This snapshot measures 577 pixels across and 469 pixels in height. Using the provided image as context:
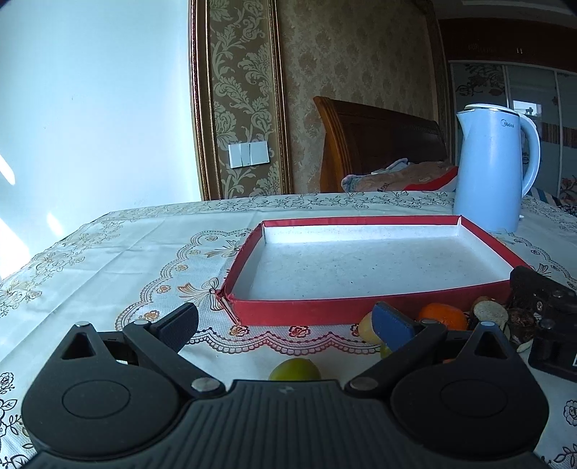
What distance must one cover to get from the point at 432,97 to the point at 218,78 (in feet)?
7.86

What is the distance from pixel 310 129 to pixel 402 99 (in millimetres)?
1131

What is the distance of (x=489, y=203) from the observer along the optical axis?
384mm

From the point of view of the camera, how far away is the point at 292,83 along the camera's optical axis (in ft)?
3.64

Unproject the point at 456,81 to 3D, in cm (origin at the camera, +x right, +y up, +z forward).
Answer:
(232.1, 214.6, 263.9)

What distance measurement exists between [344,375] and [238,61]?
106.8 cm

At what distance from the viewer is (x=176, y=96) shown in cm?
78.8

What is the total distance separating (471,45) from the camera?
7.156 ft

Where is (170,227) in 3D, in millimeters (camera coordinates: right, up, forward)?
(-231, 25, 510)

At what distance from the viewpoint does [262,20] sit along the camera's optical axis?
0.87m

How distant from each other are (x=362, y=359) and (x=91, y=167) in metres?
0.94

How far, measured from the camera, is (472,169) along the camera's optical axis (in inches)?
15.66

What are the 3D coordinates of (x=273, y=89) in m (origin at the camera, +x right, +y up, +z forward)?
(-0.047, 0.625, 1.004)

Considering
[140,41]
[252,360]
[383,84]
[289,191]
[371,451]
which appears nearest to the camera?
[371,451]

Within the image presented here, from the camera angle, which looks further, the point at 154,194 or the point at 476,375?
the point at 154,194

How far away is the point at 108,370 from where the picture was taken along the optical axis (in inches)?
2.20

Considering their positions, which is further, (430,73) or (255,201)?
(430,73)

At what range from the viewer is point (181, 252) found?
0.39 meters

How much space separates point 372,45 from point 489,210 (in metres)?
1.67

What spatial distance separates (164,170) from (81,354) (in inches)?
35.60

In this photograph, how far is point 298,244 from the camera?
387mm

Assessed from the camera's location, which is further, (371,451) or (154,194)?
(154,194)

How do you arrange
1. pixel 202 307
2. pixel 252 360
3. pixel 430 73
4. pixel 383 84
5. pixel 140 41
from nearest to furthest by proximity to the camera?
pixel 252 360, pixel 202 307, pixel 140 41, pixel 383 84, pixel 430 73
